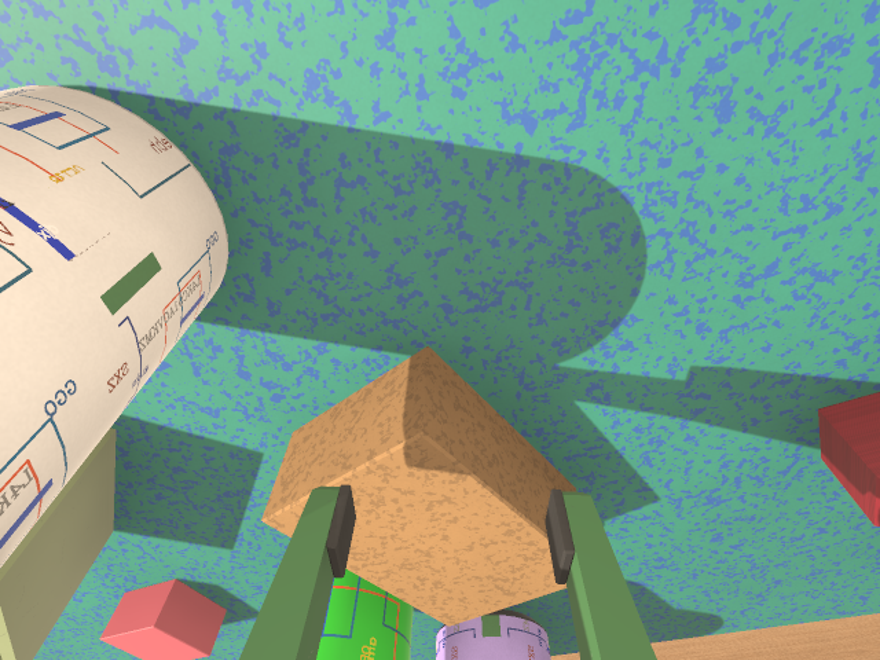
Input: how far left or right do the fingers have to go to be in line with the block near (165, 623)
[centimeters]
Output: I need to move sideways to line up with the block near (165, 623), and the move is 14.4 cm left.
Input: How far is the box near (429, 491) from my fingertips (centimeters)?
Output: The Euclidean distance from the gripper fingertips to the box near (429, 491) is 2.9 cm.
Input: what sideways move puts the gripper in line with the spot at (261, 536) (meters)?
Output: Compared with the fingertips, the spot at (261, 536) sits off to the side by 0.091 m left.
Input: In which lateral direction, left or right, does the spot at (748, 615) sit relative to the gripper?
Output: Relative to the gripper, the spot at (748, 615) is on the right.
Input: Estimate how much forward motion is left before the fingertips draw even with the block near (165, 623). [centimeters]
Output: Projected onto the approach axis, the distance from the fingertips to the block near (165, 623) comes to 4.1 cm.
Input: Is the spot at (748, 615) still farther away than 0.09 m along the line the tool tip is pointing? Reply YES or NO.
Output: NO
